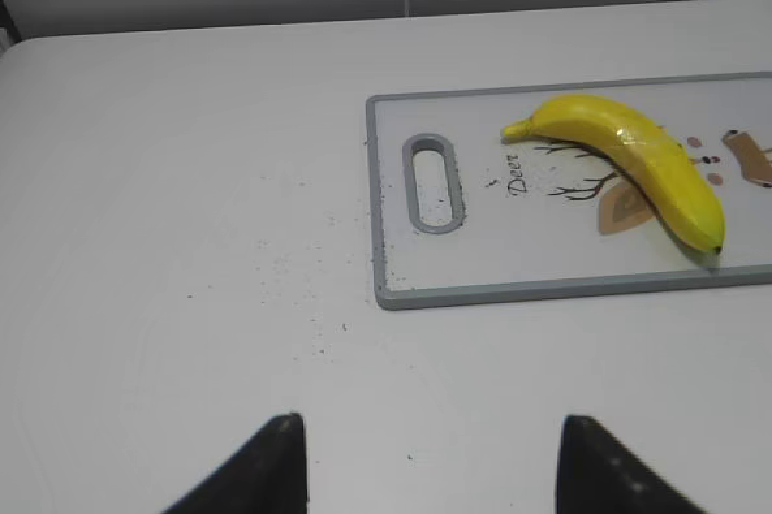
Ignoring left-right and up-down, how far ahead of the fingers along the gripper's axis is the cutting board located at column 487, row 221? 13.8 in
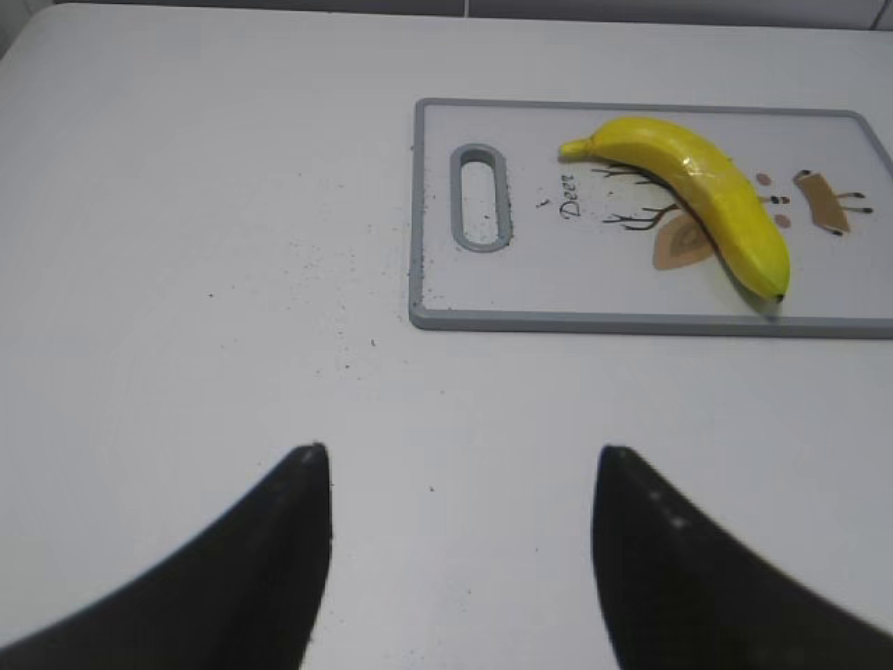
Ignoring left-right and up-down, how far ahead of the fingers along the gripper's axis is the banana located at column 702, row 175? 14.4 in
